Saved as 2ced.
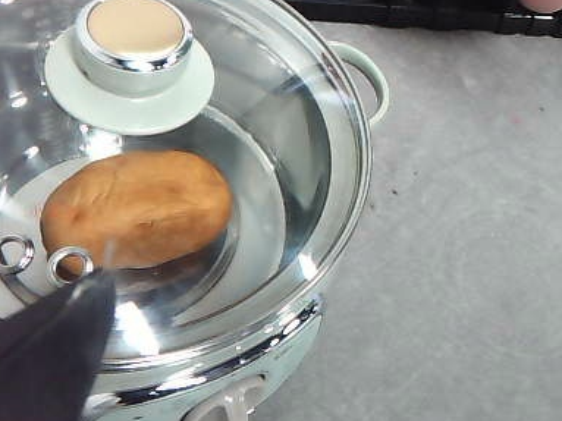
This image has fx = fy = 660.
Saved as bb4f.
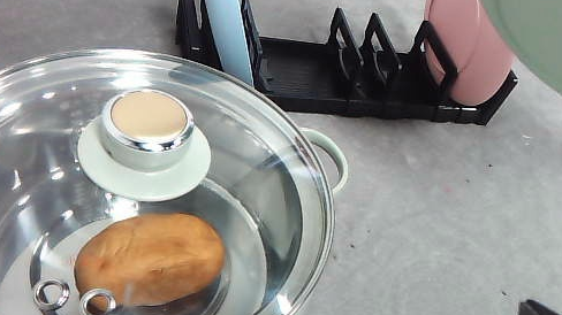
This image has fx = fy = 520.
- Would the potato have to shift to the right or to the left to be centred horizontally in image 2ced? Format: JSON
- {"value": "right"}
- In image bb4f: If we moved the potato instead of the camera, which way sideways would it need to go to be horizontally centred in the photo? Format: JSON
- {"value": "right"}
